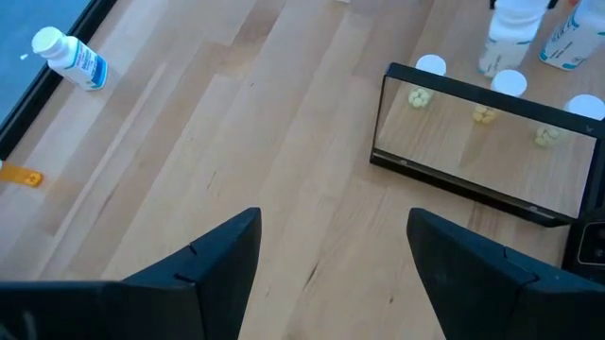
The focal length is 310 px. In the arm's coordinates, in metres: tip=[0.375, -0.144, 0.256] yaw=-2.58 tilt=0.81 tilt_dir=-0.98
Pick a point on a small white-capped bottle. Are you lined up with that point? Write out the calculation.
Small white-capped bottle: at (431, 62)
Spot straight below the gripper: (323, 292)
Offset right in the image ≈ 0.107 m
Offset up in the image ≈ 0.193 m
Image right, in the arm's axes = (cos(yaw), sin(yaw)) = (cos(-2.58), sin(-2.58)) = (-0.846, -0.533)
Image up, in the arm's axes = (-sin(yaw), cos(yaw)) = (0.533, -0.846)
Move = offset right × image right + offset up × image up = 0.107 × (-0.846, -0.533) + 0.193 × (0.533, -0.846) = (0.012, -0.220) m
Target = tip + move = (0.375, -0.144) + (0.012, -0.220) = (0.387, -0.364) m
Length of the move = √(0.012² + (-0.220)²) = 0.220 m
Lined up (within 0.02 m)? 0.220 ≥ 0.02, so no
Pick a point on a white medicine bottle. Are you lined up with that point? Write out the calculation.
White medicine bottle: at (517, 13)
Spot straight below the gripper: (323, 292)
Offset right in the image ≈ 0.185 m
Offset up in the image ≈ 0.226 m
Image right, in the arm's axes = (cos(yaw), sin(yaw)) = (cos(-2.58), sin(-2.58)) = (-0.846, -0.533)
Image up, in the arm's axes = (-sin(yaw), cos(yaw)) = (0.533, -0.846)
Move = offset right × image right + offset up × image up = 0.185 × (-0.846, -0.533) + 0.226 × (0.533, -0.846) = (-0.036, -0.290) m
Target = tip + move = (0.375, -0.144) + (-0.036, -0.290) = (0.339, -0.434) m
Length of the move = √((-0.036)² + (-0.290)²) = 0.292 m
Lined up (within 0.02 m)? 0.292 ≥ 0.02, so no
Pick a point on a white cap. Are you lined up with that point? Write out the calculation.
White cap: at (509, 83)
Spot straight below the gripper: (323, 292)
Offset right in the image ≈ 0.172 m
Offset up in the image ≈ 0.165 m
Image right, in the arm's axes = (cos(yaw), sin(yaw)) = (cos(-2.58), sin(-2.58)) = (-0.846, -0.533)
Image up, in the arm's axes = (-sin(yaw), cos(yaw)) = (0.533, -0.846)
Move = offset right × image right + offset up × image up = 0.172 × (-0.846, -0.533) + 0.165 × (0.533, -0.846) = (-0.058, -0.231) m
Target = tip + move = (0.375, -0.144) + (-0.058, -0.231) = (0.317, -0.375) m
Length of the move = √((-0.058)² + (-0.231)²) = 0.238 m
Lined up (within 0.02 m)? 0.238 ≥ 0.02, so no
